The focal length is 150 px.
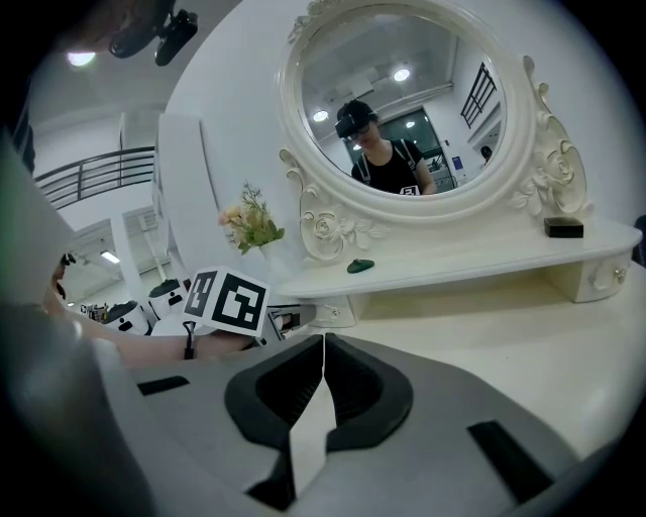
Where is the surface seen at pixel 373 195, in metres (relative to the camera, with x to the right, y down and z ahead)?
(0.091, -0.118, 0.262)

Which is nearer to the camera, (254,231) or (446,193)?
(446,193)

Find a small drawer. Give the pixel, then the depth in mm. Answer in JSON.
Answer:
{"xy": [335, 314], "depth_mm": 270}

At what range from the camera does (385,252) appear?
0.301m

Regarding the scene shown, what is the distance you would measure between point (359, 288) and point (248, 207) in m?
0.288

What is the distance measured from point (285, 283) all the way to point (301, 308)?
0.525ft

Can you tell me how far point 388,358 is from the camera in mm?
70

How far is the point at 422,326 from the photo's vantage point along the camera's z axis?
0.203m

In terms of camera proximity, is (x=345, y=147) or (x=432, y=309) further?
(x=345, y=147)

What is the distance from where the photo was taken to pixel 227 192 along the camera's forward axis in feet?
1.903

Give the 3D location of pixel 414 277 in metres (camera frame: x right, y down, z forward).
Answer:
(0.122, 0.024, 0.189)

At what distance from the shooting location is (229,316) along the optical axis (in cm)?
13.3

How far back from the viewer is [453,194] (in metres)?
0.196

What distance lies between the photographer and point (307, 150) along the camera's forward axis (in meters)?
0.296

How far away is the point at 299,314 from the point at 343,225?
0.205 m

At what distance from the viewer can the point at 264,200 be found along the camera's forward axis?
328 mm

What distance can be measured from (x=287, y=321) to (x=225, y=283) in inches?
4.23

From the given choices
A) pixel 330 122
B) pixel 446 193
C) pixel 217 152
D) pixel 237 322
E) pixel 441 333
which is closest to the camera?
pixel 237 322
